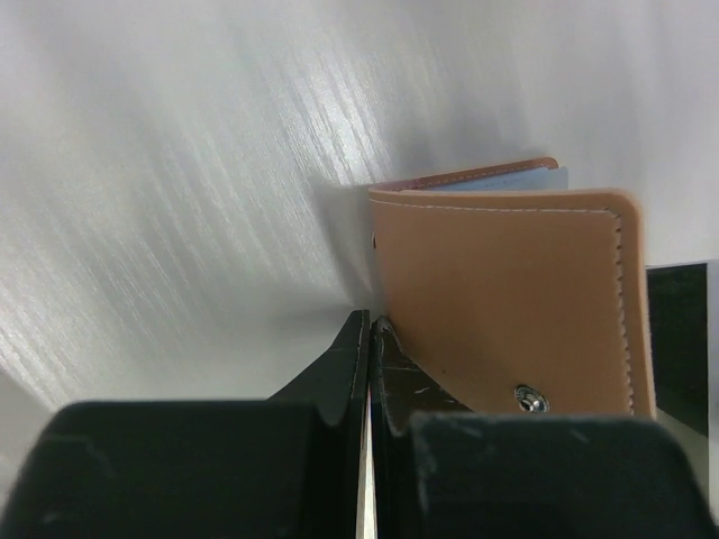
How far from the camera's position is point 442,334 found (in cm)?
12.0

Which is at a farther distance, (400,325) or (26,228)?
(400,325)

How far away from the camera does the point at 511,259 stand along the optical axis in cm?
9.4

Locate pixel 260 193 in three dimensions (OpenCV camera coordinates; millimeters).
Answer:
(-31, -22, 128)

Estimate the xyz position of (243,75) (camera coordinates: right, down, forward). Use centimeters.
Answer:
(-3.3, -5.3, 11.9)

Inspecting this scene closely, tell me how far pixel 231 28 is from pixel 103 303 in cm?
8.2

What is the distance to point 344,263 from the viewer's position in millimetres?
143

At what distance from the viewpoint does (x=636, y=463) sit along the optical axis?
3.1 centimetres

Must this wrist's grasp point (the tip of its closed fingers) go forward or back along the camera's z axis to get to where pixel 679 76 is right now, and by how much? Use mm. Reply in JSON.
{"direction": "forward", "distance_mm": 27}

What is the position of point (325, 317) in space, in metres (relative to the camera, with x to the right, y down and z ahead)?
(-0.013, 0.016, 0.145)

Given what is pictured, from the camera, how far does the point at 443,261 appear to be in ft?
0.371

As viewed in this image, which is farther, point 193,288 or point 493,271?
point 193,288

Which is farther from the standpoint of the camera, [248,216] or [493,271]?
[248,216]

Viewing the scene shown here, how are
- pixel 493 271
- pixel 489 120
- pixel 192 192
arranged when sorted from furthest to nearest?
pixel 489 120 > pixel 192 192 > pixel 493 271

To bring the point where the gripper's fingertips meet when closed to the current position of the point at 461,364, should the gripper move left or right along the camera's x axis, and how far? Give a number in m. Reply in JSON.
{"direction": "right", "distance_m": 0.024}

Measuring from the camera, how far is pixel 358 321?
134mm

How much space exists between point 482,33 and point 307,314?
0.354 feet

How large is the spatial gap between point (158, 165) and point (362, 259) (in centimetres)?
6.6

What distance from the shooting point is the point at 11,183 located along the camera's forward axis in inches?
4.19

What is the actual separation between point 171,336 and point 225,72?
0.250ft

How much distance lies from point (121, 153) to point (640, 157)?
190mm

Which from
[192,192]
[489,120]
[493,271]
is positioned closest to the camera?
[493,271]

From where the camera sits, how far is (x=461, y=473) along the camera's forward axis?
3.1 cm

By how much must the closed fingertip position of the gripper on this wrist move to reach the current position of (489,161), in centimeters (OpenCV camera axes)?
(4.3, -5.7, 0.5)

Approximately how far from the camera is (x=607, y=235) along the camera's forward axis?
0.078 meters

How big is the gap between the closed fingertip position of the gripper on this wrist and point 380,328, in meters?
0.023

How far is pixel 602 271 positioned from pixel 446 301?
0.042 meters
